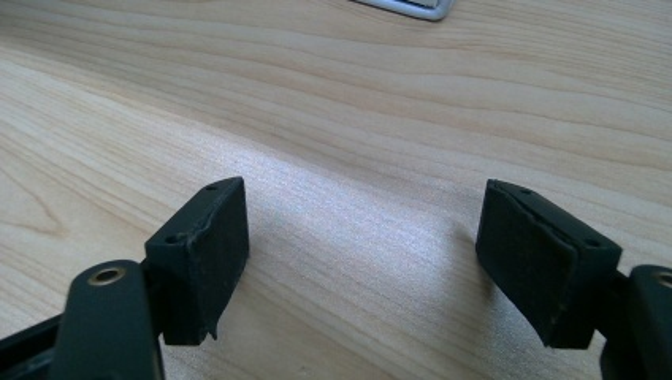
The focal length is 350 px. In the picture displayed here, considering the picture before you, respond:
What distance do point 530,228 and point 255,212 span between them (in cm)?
7.7

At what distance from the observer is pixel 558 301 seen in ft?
0.212

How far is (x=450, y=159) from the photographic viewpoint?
120 mm

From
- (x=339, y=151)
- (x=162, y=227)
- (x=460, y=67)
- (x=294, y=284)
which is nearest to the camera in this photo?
(x=162, y=227)

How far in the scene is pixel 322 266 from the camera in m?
0.102

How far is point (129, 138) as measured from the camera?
124 mm

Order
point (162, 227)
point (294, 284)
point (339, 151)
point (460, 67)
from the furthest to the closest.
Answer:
1. point (460, 67)
2. point (339, 151)
3. point (294, 284)
4. point (162, 227)

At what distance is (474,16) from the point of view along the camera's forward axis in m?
0.157

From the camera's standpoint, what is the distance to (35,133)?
0.408ft

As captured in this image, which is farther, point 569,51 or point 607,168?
point 569,51

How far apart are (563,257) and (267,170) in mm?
87

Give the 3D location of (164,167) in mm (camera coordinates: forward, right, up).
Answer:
(118, -59, 8)

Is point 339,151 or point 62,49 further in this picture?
point 62,49

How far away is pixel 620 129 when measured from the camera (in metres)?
0.127

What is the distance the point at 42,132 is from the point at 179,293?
107mm

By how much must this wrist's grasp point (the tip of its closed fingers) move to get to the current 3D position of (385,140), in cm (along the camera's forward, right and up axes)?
(1.2, 0.9, 2.4)

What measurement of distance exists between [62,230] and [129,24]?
9.9cm

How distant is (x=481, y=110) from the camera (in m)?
0.131

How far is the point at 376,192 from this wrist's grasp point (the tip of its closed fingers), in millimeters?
8

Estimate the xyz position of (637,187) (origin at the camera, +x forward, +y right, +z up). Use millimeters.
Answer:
(116, 102, 1)

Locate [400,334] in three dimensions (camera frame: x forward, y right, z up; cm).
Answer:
(9.3, 1.8, -4.0)

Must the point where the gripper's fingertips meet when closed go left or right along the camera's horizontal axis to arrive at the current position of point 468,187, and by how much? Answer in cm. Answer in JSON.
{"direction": "right", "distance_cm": 3.6}

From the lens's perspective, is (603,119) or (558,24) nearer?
(603,119)

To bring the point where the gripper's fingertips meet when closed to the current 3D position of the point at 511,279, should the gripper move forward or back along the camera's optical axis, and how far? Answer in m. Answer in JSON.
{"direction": "back", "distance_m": 0.035}

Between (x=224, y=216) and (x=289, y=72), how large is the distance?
0.083 metres

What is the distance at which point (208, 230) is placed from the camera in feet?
0.226
